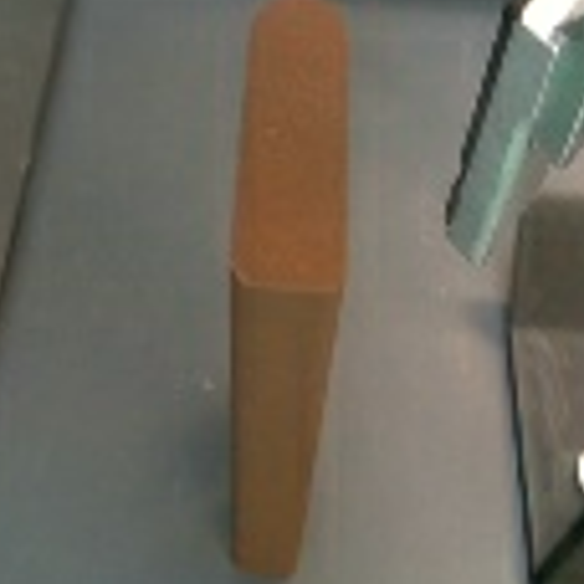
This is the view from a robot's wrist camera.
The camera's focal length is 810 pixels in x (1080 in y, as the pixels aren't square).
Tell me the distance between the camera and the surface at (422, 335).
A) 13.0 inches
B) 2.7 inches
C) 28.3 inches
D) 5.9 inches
A)
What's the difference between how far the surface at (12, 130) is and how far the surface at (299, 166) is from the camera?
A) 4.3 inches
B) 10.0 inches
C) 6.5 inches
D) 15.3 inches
C)
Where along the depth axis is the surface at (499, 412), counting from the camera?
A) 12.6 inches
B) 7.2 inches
A)
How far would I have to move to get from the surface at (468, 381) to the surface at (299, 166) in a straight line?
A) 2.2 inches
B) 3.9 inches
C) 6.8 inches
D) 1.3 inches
C)
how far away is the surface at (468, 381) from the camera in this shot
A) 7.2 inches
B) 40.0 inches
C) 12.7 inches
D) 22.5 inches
C)
